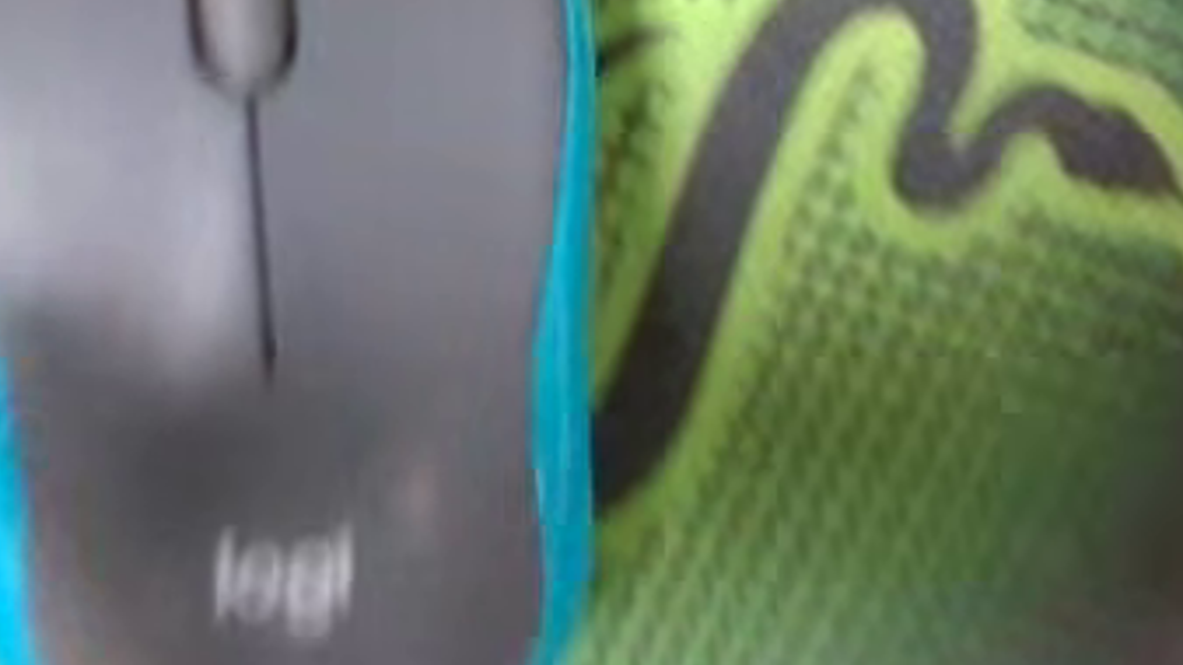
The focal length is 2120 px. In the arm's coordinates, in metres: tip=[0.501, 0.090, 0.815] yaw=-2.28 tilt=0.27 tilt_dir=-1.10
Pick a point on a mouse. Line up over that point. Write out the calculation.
Mouse: at (250, 267)
Going straight down, the gripper lands at: (333, 399)
Error right in the image ~ -0.006 m
Error up in the image ~ 0.010 m
Image right, in the arm's axes = (cos(yaw), sin(yaw)) = (cos(-2.28), sin(-2.28)) = (-0.651, -0.759)
Image up, in the arm's axes = (-sin(yaw), cos(yaw)) = (0.759, -0.651)
Move = error right * image right + error up * image up = -0.006 * (-0.651, -0.759) + 0.010 * (0.759, -0.651) = (0.011, -0.002) m
Target = tip + move = (0.501, 0.090) + (0.011, -0.002) = (0.512, 0.088) m
Length of the move = sqrt(0.011**2 + (-0.002)**2) = 0.011 m
Lined up already (within 0.02 m)? 0.011 < 0.02, so yes
